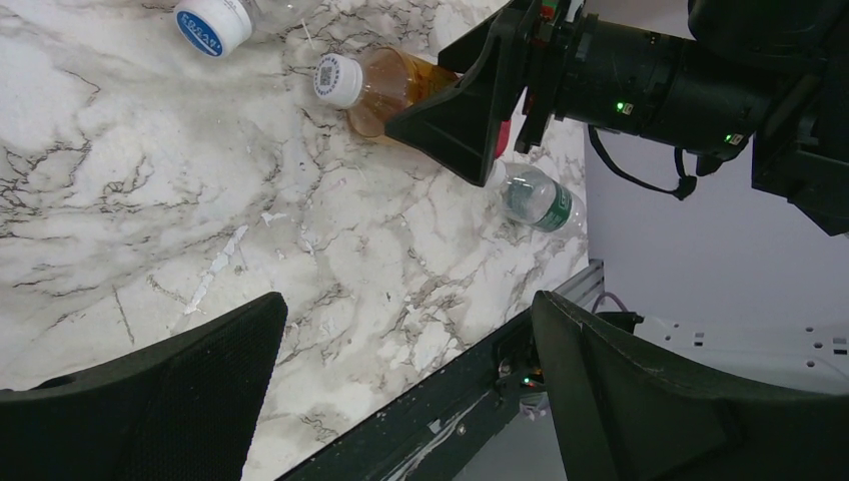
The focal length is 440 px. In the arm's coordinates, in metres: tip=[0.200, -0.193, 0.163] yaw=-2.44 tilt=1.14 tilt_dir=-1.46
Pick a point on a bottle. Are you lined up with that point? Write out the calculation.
Bottle: pixel (372, 87)
Spot straight below the gripper: (199, 273)
Gap right in the picture: about 0.092 m
Gap up in the picture: about 0.120 m
Picture right, in the arm's axes = (cos(yaw), sin(yaw)) = (cos(-2.44), sin(-2.44)) = (-0.764, -0.645)
Picture up, in the arm's axes = (-sin(yaw), cos(yaw)) = (0.645, -0.764)
Move = gap right * picture right + gap up * picture up = 0.092 * (-0.764, -0.645) + 0.120 * (0.645, -0.764) = (0.007, -0.151) m
Target = tip + move = (0.200, -0.193) + (0.007, -0.151) = (0.207, -0.344) m
Distance to move = sqrt(0.007^2 + (-0.151)^2) = 0.151 m
Lined up (within 0.02 m)? 0.151 >= 0.02, so no
